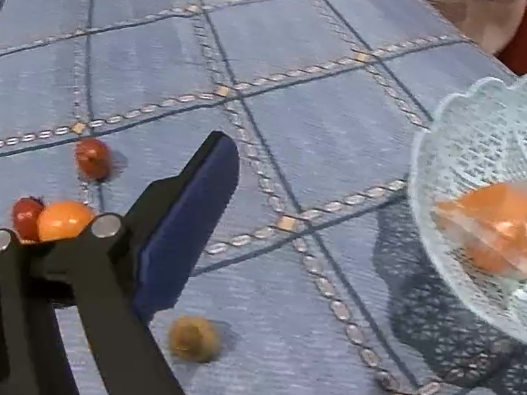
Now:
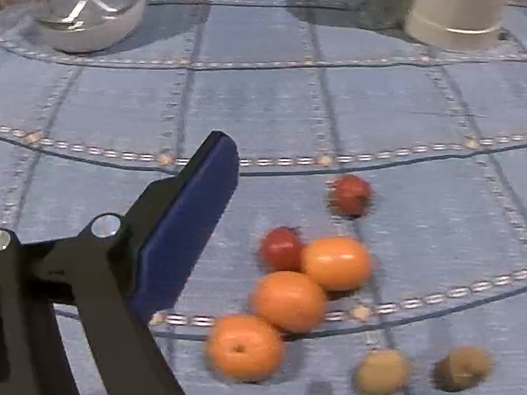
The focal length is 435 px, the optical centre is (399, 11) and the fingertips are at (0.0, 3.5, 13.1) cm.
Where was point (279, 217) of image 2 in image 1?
[36, 189]
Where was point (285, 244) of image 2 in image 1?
[26, 214]
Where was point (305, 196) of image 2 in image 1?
[59, 166]
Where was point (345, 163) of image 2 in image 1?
[96, 128]
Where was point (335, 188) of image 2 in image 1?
[77, 153]
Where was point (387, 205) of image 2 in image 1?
[130, 166]
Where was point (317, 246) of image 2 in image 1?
[51, 212]
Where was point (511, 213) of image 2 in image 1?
[257, 163]
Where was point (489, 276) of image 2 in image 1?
[227, 236]
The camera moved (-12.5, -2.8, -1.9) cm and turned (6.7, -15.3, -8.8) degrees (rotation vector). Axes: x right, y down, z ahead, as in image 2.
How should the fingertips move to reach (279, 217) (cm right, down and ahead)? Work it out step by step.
Match in image 1: (36, 189)
Lens distortion: too large to triangulate
Estimated depth ≈ 26.8 cm
Right of the camera ≈ -8.3 cm
Down from the camera ≈ 14.2 cm
Offset = (right, down, depth) − fingertips = (-8.3, 14.2, 26.8) − (0.0, 3.5, 13.1) = (-8.3, 10.7, 13.7) cm
If I closed now, would that point be between the fingertips? no
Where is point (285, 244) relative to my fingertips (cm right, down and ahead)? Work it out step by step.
Match in image 1: (26, 214)
Lens distortion: too large to triangulate
Estimated depth ≈ 22.6 cm
Right of the camera ≈ -6.8 cm
Down from the camera ≈ 13.9 cm
Offset = (right, down, depth) − fingertips = (-6.8, 13.9, 22.6) − (0.0, 3.5, 13.1) = (-6.8, 10.4, 9.5) cm
If I closed now, would that point be between the fingertips? no
